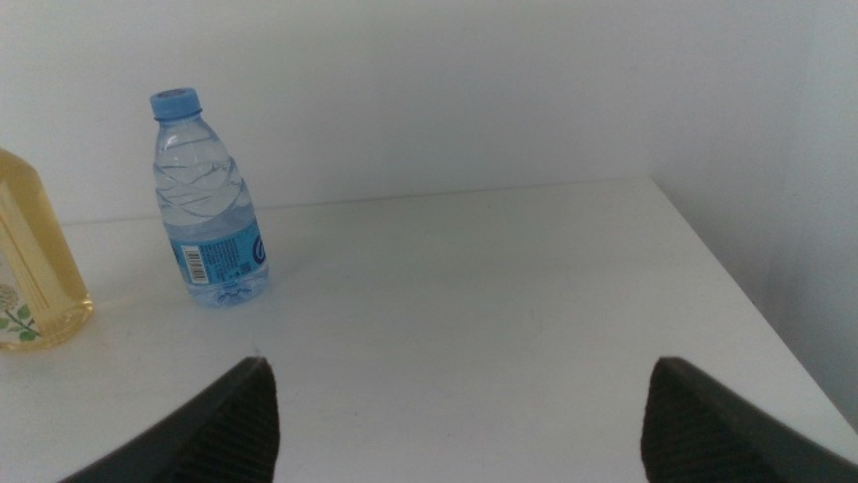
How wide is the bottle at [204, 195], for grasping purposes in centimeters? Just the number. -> 6.4
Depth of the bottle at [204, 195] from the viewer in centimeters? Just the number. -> 44.2
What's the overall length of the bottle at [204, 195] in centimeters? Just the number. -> 16.5
